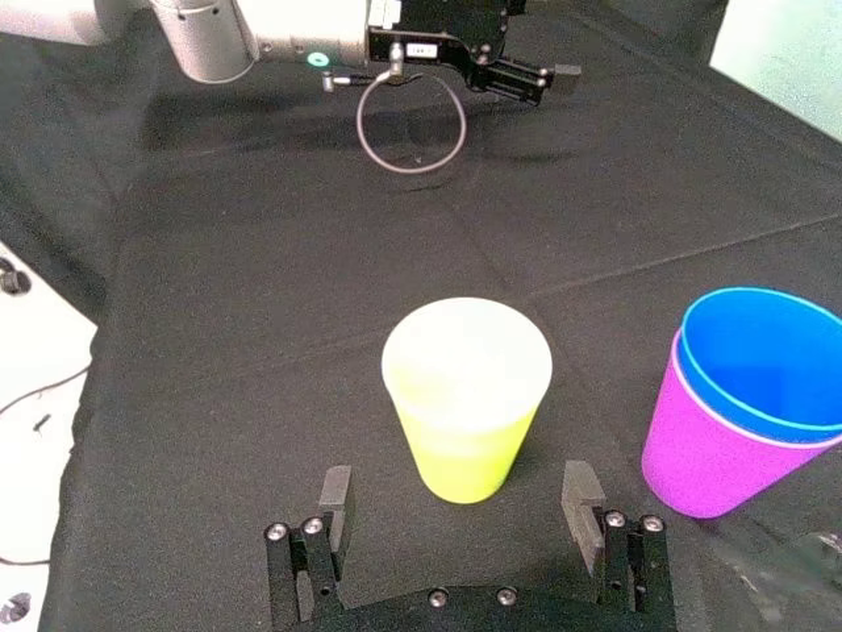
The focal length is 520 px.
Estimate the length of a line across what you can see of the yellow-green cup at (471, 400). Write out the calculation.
Real size ≈ 5.9 cm
Edges: (382, 359), (528, 427)
Size in the image = √((528 - 382)² + (427 - 359)²) = 161 px
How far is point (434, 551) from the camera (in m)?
0.23
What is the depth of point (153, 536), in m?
0.23
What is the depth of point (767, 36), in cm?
77.8
